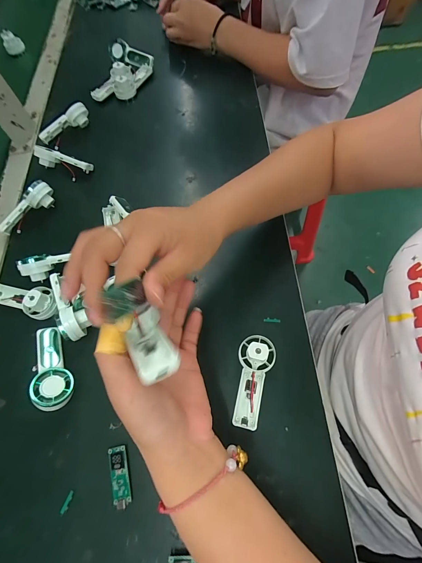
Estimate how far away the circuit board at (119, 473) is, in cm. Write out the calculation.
Opposite edges: (116, 446), (123, 509)
Physical span ≈ 6.3 cm
Span in pixels = √((123 - 116)² + (509 - 446)²) = 63 px
Focal length ≈ 270 px
Distance = focal length · physical span / span in pixels = 270 · 6.3 / 63 = 27.0 cm
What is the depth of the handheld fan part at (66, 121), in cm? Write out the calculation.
Opposite edges: (45, 144), (87, 108)
Physical span ≈ 9.5 cm
Span in pixels = √((87 - 45)² + (144 - 108)²) = 55 px
Distance = focal length · physical span / span in pixels = 270 · 9.5 / 55 = 46.6 cm
